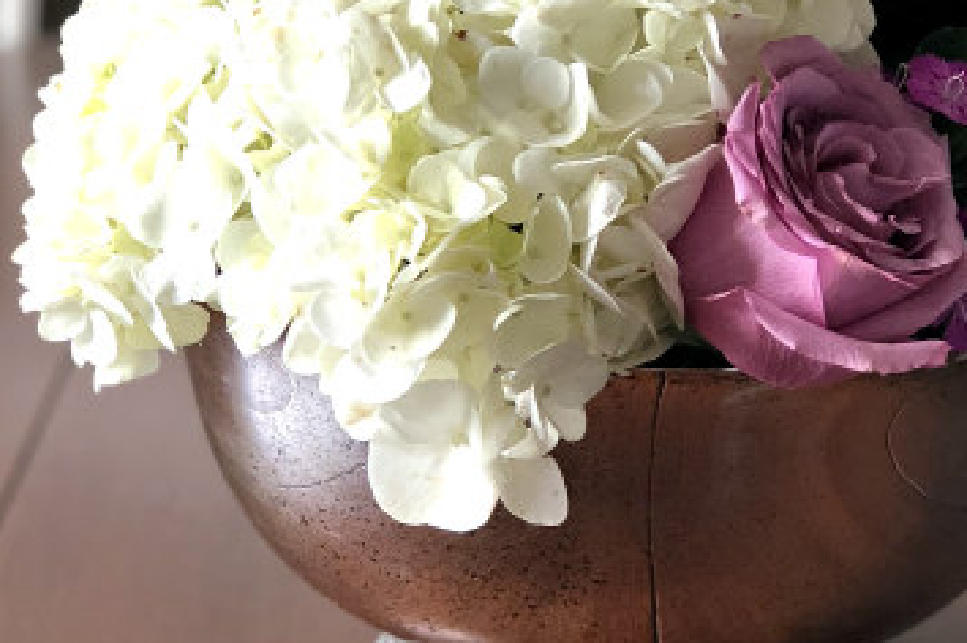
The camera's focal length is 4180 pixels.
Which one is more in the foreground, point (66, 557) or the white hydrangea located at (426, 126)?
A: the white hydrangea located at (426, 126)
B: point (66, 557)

A

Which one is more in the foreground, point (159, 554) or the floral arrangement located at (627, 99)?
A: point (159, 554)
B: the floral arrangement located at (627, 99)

B

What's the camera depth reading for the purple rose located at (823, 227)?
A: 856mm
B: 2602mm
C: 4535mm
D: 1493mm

A

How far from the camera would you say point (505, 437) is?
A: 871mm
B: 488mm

A

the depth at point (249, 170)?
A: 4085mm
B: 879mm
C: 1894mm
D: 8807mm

B

